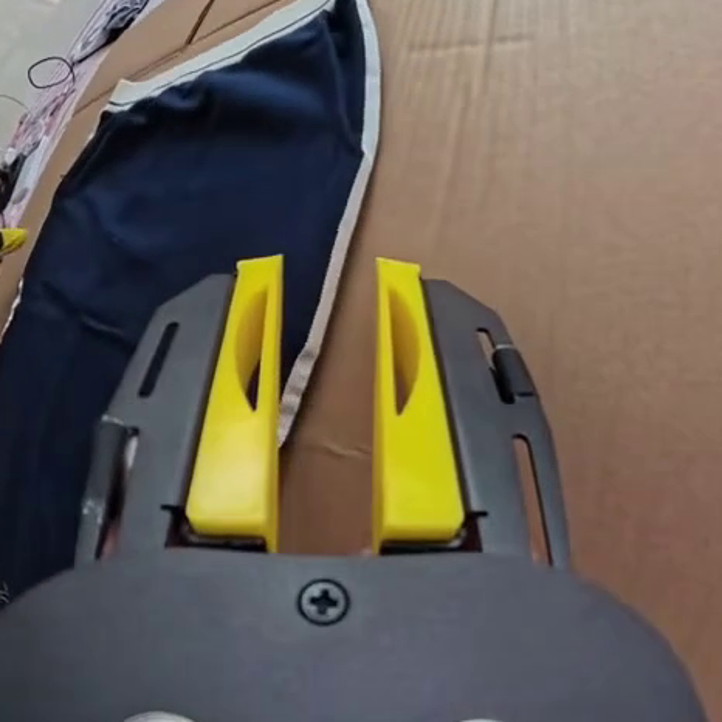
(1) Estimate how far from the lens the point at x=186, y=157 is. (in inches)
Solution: 15.8
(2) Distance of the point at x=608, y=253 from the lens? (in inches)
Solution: 7.1
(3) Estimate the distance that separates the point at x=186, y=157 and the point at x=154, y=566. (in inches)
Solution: 17.8
